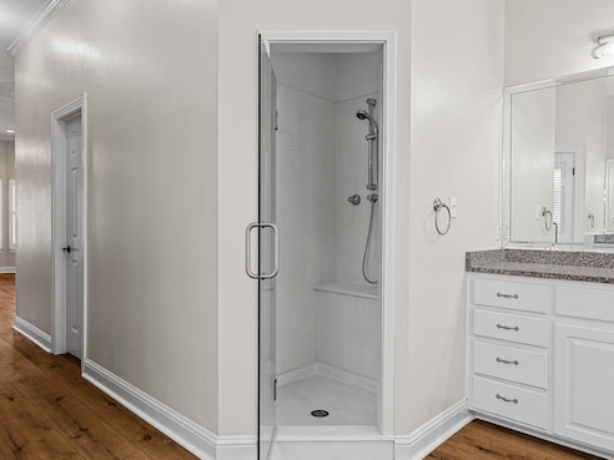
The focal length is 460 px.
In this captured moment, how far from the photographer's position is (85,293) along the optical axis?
3.58 m

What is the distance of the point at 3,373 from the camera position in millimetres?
3726

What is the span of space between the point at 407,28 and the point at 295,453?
7.19 ft

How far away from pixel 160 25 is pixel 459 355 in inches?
104

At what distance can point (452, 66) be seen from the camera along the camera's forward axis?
2.59m

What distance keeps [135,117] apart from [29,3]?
2.07 meters

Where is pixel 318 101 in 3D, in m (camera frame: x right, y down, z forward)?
(0.09, -1.00, 3.59)

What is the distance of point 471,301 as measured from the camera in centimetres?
278

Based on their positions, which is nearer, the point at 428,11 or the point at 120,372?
the point at 428,11

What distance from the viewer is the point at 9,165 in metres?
10.3

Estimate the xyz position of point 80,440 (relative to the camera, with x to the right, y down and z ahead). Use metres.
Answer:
(-1.25, 1.17, 2.60)

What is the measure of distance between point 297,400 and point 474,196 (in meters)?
1.73

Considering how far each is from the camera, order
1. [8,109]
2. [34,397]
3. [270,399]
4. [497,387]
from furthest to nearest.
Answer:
[8,109] → [34,397] → [497,387] → [270,399]

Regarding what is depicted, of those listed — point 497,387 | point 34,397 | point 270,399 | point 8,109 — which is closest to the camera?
point 270,399

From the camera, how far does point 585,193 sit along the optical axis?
9.27ft

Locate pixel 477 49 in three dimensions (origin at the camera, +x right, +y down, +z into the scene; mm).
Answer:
(1038, -1103, 2806)

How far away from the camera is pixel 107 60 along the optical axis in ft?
10.7

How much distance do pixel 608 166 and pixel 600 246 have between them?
479 mm

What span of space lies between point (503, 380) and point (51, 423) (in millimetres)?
2682

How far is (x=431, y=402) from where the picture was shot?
2.51 metres

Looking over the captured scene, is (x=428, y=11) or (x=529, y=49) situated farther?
(x=529, y=49)

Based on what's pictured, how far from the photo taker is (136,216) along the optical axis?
298 centimetres

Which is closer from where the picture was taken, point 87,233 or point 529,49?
point 529,49
